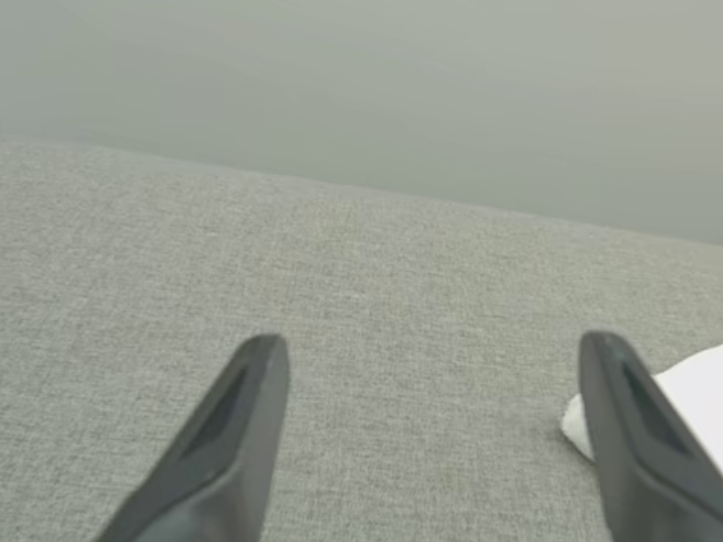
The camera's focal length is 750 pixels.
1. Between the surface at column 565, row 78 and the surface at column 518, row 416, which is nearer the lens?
surface at column 518, row 416
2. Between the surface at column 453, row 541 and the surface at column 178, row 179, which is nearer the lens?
surface at column 453, row 541
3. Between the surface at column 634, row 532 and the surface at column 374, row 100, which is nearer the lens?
surface at column 634, row 532
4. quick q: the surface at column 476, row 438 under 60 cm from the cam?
yes
